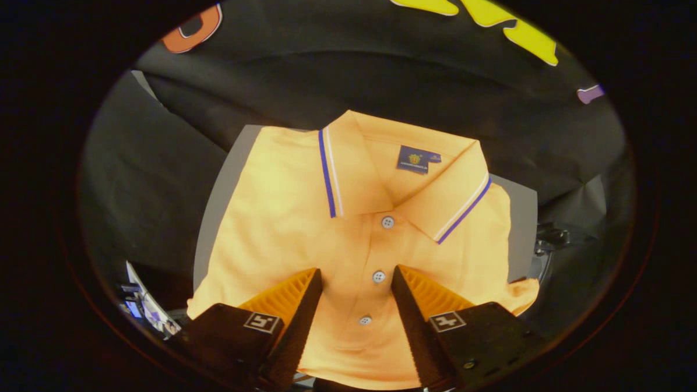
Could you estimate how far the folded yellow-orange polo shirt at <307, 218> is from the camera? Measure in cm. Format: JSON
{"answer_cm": 13.6}
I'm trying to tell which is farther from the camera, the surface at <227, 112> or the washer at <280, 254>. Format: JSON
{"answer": null}
